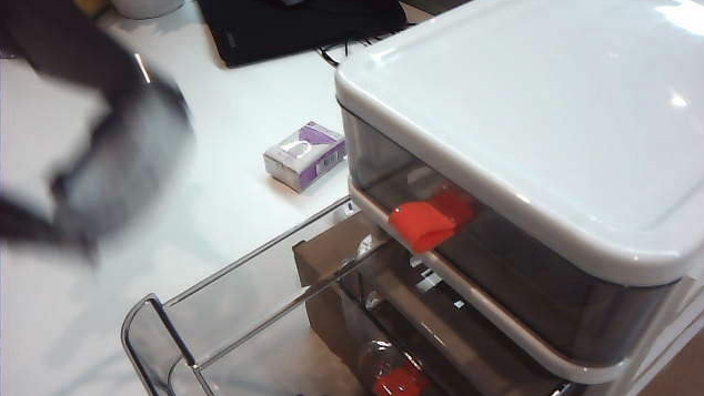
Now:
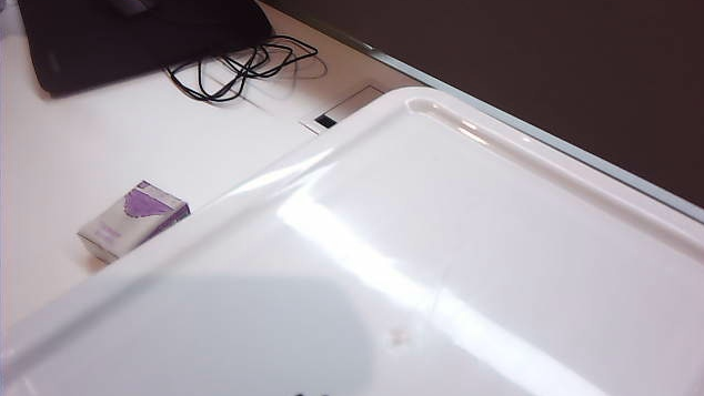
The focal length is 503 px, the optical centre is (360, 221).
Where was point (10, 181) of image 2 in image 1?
[202, 124]
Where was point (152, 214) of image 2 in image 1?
[321, 143]
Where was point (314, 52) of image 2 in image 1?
hidden
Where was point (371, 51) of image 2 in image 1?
hidden
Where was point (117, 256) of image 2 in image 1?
[295, 172]
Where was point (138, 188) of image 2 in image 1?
[308, 125]
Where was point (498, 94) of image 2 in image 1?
hidden
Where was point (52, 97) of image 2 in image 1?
[229, 67]
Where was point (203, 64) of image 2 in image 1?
[349, 45]
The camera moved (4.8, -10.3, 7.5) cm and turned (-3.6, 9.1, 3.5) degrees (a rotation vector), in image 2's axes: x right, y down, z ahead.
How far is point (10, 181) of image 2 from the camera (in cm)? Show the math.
Match in image 1: (202, 124)
Lens distortion: small
With the camera's turn undone = (202, 124) rotated by (3.6, -9.1, -3.5) degrees = (98, 96)
Shift in x = 98 - 10 = 88 px
Pixels from centre = 98 - 360 = -262 px
Depth = (focal length · move right - pixels from centre · move ahead) / shift = (503 · 4.8 - (-262) · 7.5) / 88 = (2414.4 - (-1965)) / 88 = 4379.4 / 88 = 49.8 cm
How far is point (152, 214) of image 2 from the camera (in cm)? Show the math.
Match in image 1: (321, 143)
Lens distortion: small
With the camera's turn undone = (321, 143) rotated by (3.6, -9.1, -3.5) degrees = (232, 113)
Shift in y = 113 - 214 = -101 px
Pixels from centre = 113 - 221 = -108 px
Depth = (focal length · move down - pixels from centre · move ahead) / shift = (503 · (-10.3) - (-108) · 7.5) / (-101) = (-5180.9 - (-810)) / (-101) = -4370.9 / (-101) = 43.3 cm
